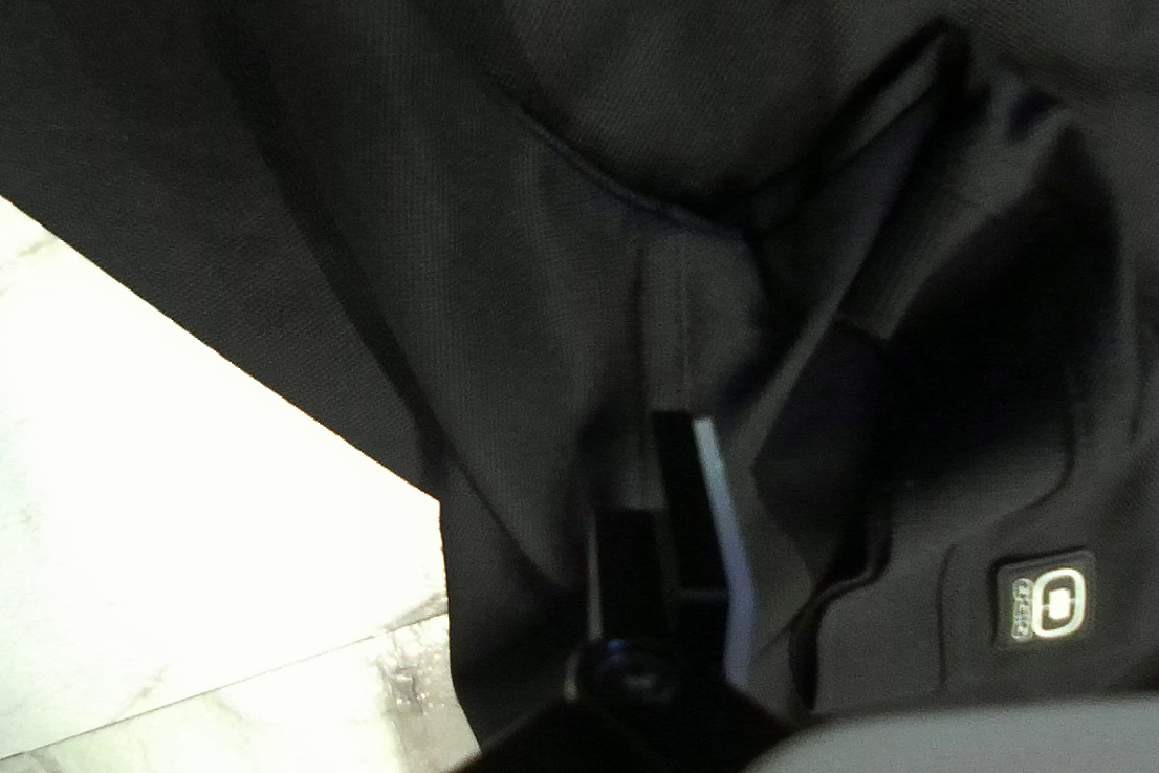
Cutting the print down the middle and keeping only the left piece, would you still have most of the dark cloth at (998, 177)?
[1] yes
[2] no
=> 2
Which way, right or left, is the wrong direction to pan the camera to centre the dark cloth at (998, 177)?
[1] left
[2] right
=> 1
